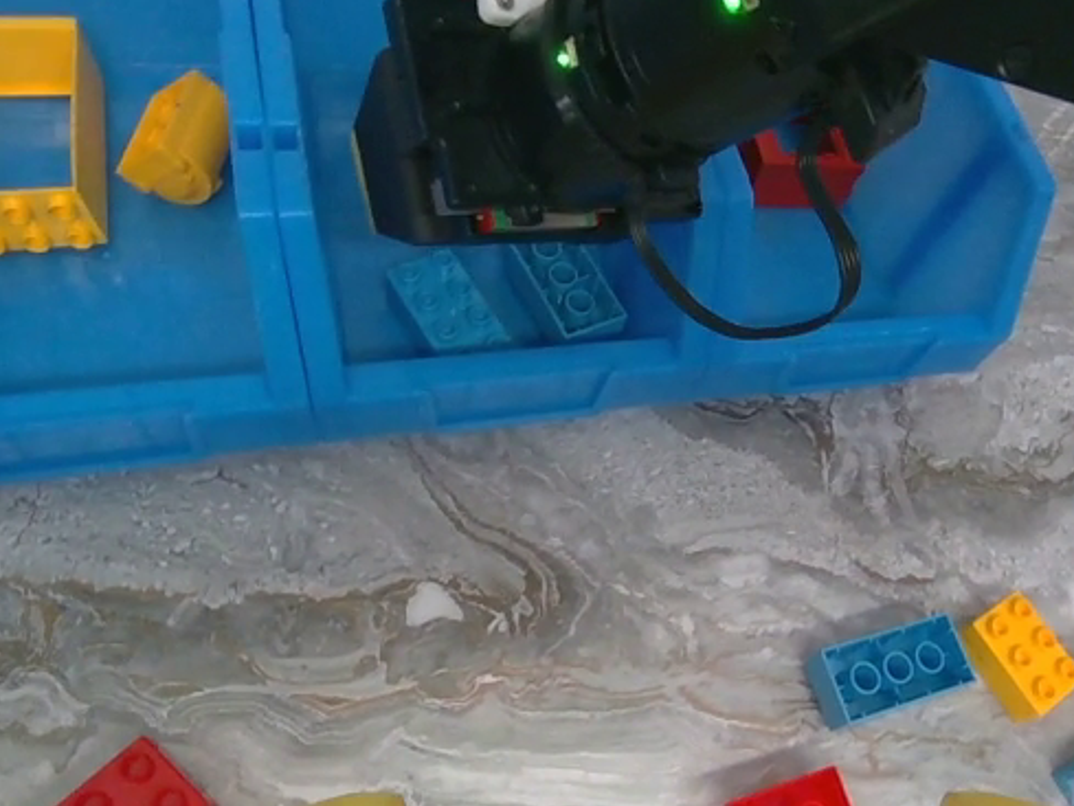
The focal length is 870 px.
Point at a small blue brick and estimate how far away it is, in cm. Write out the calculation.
Location: (862, 679)
Endpoints: (876, 635), (901, 706)
Size in the image = sqrt((901 - 876)^2 + (706 - 635)^2) = 75 px
True size ≈ 3.0 cm
Depth = focal length * true size / size in the image = 870 * 3.0 / 75 = 34.8 cm
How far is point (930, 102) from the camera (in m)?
0.408
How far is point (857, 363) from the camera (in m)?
0.383
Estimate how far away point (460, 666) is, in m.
0.335
